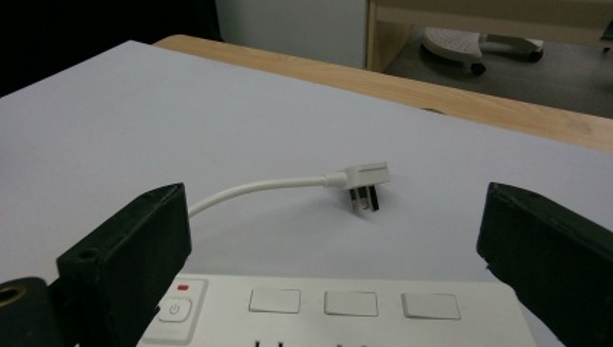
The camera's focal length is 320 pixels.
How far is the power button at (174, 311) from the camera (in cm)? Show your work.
Physical size ≈ 1.3 cm
Edge pixels: (174, 298), (174, 321)
Apparent size = 321 − 298 = 23 px
Distance from the camera = focal length × physical size ÷ apparent size = 320 × 1.3 ÷ 23 = 18.1 cm
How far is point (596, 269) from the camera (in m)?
0.060
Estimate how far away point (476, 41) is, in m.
1.605
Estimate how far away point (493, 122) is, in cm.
35.6
